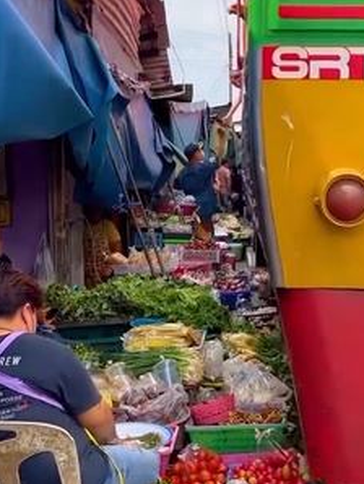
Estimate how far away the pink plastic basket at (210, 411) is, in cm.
540.6
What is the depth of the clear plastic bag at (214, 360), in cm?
635.5
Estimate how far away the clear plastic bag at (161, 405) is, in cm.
528.1
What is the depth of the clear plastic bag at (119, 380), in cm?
560.5
